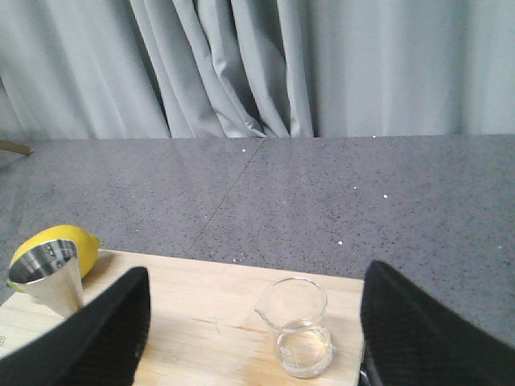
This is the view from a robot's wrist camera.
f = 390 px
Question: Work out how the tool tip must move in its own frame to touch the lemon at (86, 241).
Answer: Left: 0.180 meters, down: 0.132 meters and forward: 0.275 meters

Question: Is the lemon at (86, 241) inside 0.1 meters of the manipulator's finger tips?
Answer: Nope

